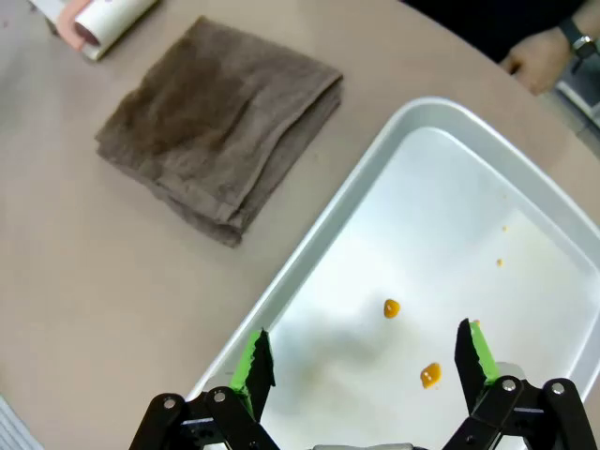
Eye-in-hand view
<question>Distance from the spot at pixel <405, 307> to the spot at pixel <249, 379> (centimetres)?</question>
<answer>That's roughly 16.8 centimetres.</answer>
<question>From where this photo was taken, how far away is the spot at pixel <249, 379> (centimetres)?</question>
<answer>10.1 centimetres.</answer>
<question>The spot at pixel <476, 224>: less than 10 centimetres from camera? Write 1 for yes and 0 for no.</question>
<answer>0</answer>
